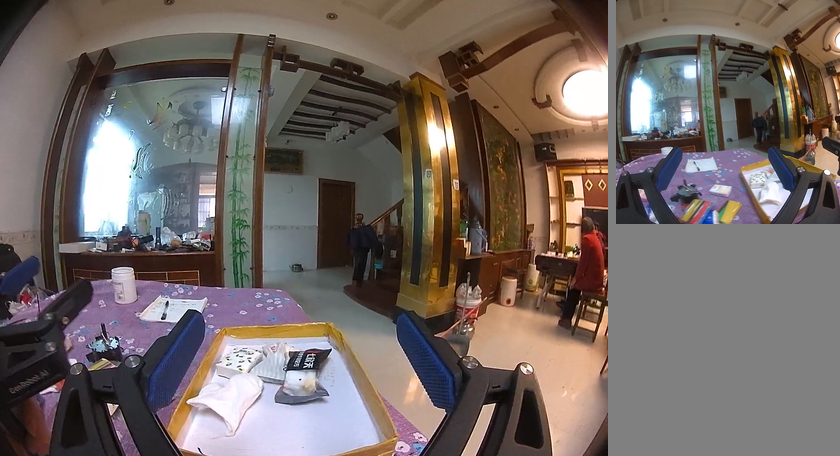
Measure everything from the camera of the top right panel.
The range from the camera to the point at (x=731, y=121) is 5.08 m.
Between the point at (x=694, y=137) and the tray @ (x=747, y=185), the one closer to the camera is the tray @ (x=747, y=185).
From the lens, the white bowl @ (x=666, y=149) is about 0.54 m away.
